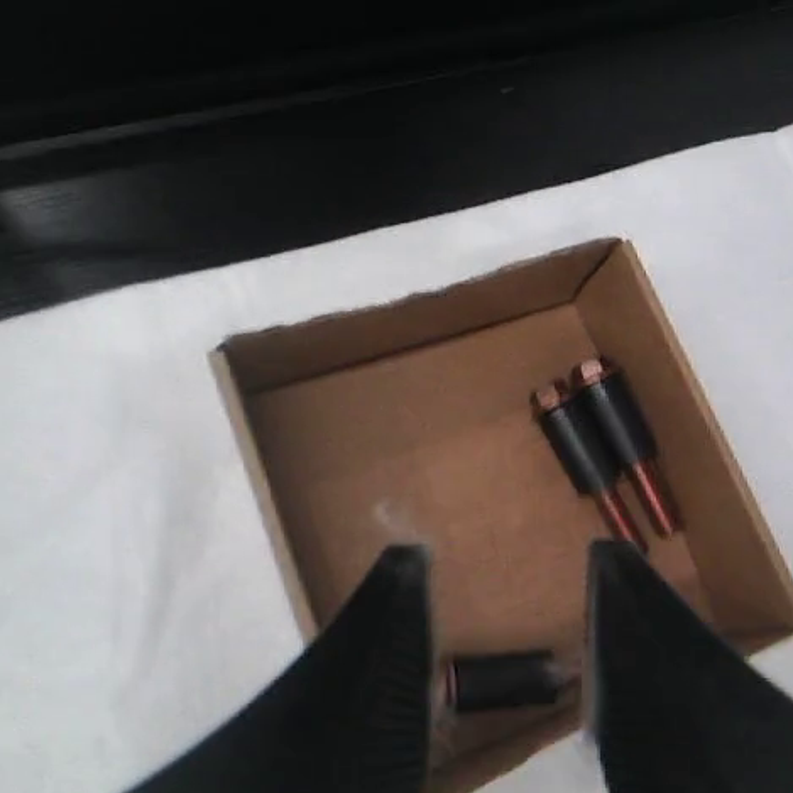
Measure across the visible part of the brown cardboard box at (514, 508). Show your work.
True span ≈ 13.8 cm
Endpoints: (457, 286), (551, 646)
Span in the image = √((551 - 457)² + (646 - 286)²) = 372 px
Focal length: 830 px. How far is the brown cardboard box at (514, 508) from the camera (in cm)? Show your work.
Depth = focal length × true span / span in the image = 830 × 13.8 / 372 = 30.8 cm
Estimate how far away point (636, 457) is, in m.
0.319
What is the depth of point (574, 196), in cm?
37.3
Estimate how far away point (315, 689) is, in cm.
7.9
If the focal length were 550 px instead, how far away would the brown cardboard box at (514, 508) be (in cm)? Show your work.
Depth = focal length × true span / span in the image = 550 × 13.8 / 372 = 20.4 cm
